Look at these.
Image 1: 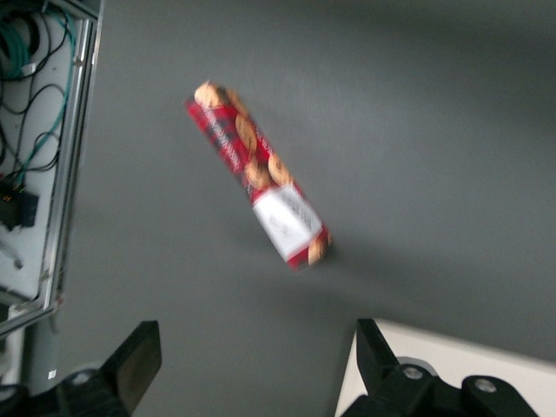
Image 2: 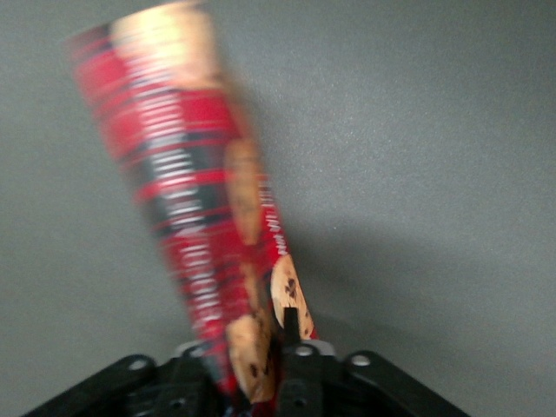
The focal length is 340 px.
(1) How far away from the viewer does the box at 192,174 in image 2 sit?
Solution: 105 millimeters
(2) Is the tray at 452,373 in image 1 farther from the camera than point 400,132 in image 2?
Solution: Yes
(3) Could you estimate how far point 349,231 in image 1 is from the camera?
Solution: 436 millimeters
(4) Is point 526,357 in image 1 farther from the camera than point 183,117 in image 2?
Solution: Yes
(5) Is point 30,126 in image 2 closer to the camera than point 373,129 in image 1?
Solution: Yes
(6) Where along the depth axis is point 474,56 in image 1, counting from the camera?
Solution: 391 millimeters
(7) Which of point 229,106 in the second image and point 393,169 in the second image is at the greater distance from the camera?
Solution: Point 393,169 in the second image
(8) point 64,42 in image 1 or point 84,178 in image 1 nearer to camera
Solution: Point 84,178 in image 1
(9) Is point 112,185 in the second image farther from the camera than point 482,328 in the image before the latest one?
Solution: No
